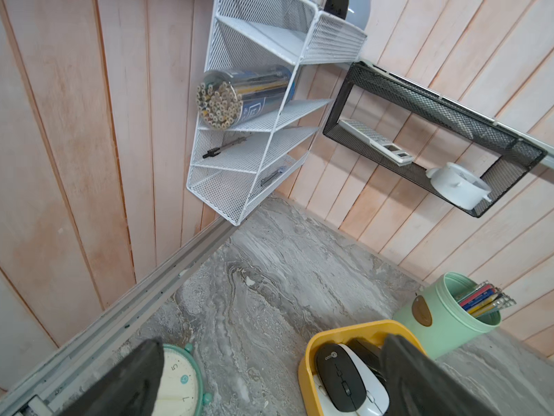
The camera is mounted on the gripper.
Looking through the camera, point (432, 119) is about 0.467 metres away.
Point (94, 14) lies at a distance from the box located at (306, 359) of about 0.472 metres.
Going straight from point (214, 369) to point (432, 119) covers 0.585 metres.
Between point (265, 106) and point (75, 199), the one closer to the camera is point (75, 199).
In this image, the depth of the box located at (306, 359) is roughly 0.365 metres.
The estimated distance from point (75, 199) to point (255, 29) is 0.298 metres.
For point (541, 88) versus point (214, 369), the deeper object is point (541, 88).
